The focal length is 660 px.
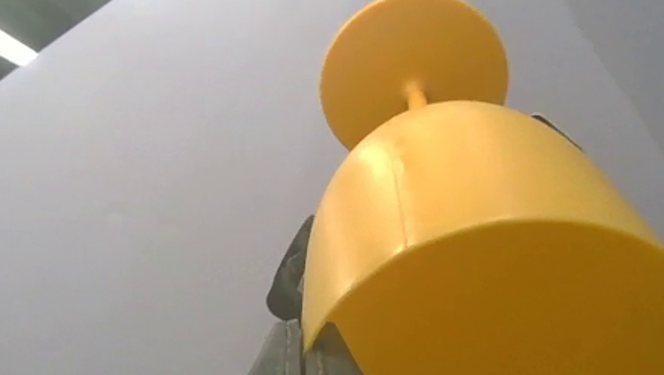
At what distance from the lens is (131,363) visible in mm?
855

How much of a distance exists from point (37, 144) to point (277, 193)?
31.8cm

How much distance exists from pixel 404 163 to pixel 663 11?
759mm

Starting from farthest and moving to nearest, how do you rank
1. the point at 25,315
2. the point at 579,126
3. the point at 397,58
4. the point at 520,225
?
the point at 579,126 → the point at 25,315 → the point at 397,58 → the point at 520,225

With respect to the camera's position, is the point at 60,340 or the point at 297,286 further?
the point at 60,340

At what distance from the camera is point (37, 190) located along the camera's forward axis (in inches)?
33.55

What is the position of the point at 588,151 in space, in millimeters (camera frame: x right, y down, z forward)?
(354, -49, 925)

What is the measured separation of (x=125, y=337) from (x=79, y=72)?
35.3 centimetres

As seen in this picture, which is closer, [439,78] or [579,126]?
[439,78]

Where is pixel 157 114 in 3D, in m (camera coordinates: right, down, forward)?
(-0.230, -0.094, 0.871)

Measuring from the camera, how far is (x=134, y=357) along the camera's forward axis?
85.6cm

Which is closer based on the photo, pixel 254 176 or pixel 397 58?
pixel 397 58

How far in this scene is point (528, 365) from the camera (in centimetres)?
12.6

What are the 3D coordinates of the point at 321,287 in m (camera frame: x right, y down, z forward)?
(-0.002, 0.020, 0.128)

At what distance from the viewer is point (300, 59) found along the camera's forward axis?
2.927ft

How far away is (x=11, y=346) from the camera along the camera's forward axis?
0.84m

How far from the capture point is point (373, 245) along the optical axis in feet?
0.39

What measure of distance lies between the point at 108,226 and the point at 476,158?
801 mm

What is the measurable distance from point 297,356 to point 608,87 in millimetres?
912

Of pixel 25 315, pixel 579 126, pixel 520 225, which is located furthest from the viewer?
pixel 579 126

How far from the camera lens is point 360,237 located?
0.405 feet

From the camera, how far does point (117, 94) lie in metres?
0.87
